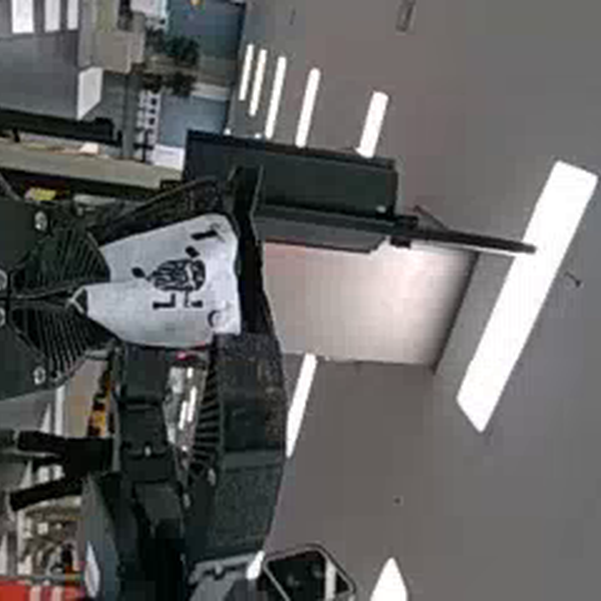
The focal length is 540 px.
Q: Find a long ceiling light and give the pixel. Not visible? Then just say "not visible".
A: (527, 294)
